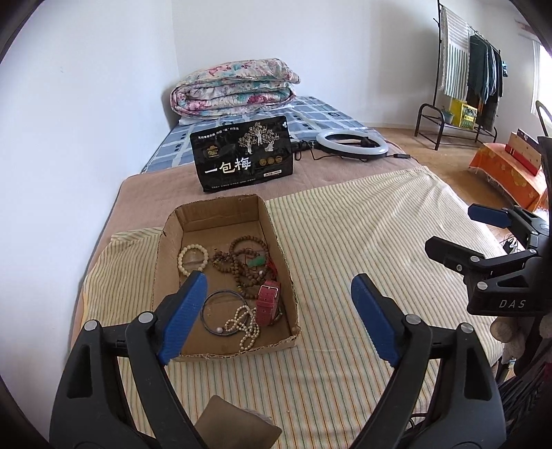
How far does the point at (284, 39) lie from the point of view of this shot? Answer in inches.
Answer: The point at (284, 39) sits about 47.3 in away.
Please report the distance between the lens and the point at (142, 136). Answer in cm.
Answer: It's roughly 71.0 cm from the lens.
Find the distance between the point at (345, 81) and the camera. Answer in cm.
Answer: That's 149.9 cm.
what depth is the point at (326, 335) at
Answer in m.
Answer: Its depth is about 0.244 m.
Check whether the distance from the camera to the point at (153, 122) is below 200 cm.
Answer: yes
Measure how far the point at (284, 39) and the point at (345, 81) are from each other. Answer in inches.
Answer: Approximately 25.0 in.
